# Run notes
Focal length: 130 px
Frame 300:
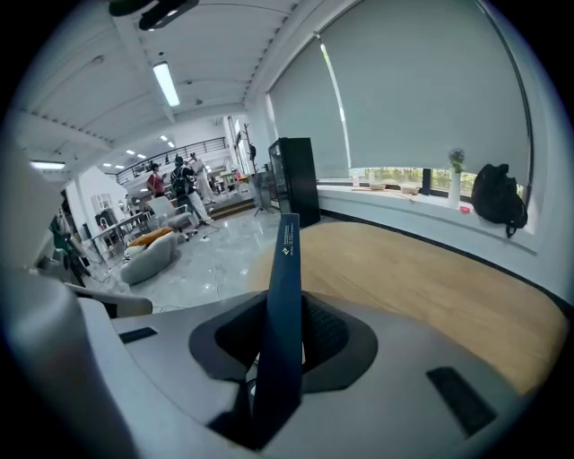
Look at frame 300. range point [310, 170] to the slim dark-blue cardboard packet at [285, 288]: 1.55 metres
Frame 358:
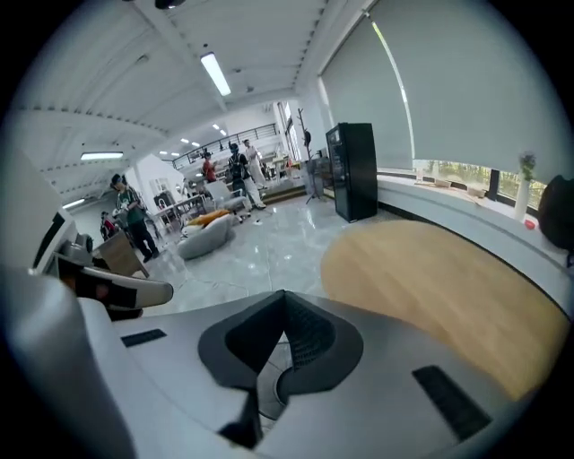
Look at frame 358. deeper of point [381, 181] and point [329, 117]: point [329, 117]
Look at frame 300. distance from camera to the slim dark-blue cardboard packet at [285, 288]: 0.09 metres
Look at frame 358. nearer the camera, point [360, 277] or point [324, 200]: point [360, 277]
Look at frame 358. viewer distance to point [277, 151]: 5.06 metres
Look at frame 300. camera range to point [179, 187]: 2.16 metres
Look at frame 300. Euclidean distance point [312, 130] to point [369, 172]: 1.06 metres
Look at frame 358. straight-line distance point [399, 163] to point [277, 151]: 4.78 metres
